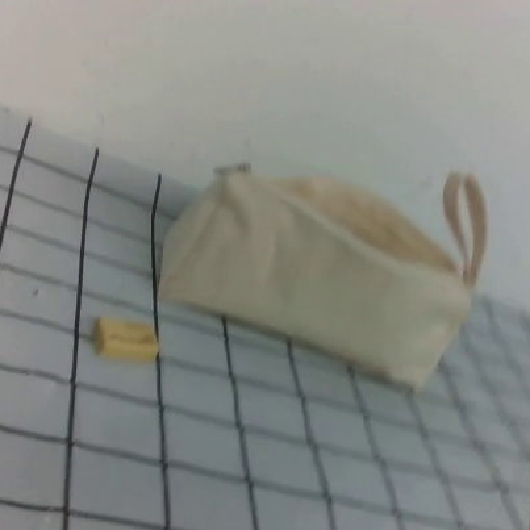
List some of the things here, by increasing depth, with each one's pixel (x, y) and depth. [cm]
- yellow block: [115, 338]; 43.2 cm
- beige fabric basket: [329, 265]; 47.5 cm

